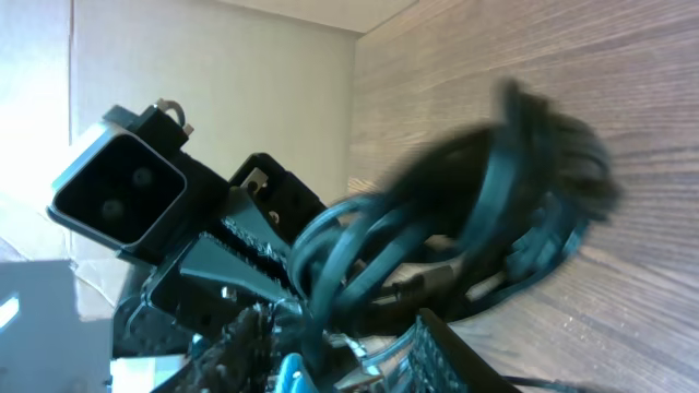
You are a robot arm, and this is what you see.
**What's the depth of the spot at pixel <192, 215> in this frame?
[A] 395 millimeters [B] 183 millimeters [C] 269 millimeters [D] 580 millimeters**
[B] 183 millimeters

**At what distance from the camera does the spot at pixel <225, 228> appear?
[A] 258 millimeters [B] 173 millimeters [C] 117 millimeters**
[B] 173 millimeters

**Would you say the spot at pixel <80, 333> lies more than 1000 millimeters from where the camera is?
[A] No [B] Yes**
[B] Yes

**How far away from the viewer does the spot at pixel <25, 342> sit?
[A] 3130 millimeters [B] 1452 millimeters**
[A] 3130 millimeters

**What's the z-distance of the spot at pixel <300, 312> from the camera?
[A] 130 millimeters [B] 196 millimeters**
[A] 130 millimeters

